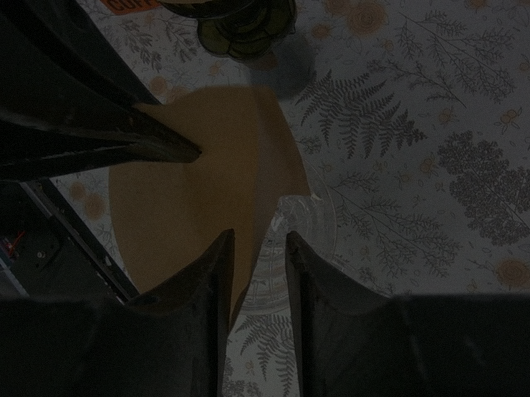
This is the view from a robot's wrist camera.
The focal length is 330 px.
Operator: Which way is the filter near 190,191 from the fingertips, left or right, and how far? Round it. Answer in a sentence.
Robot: The left-right offset of the filter near 190,191 with respect to the end effector is 4 centimetres left.
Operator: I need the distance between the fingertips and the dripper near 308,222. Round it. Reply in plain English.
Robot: Straight-line range from the fingertips to the dripper near 308,222: 25 centimetres.
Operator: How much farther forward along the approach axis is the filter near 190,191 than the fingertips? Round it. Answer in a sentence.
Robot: Along the tool axis, the filter near 190,191 sits beyond the tool tip by 3 centimetres.
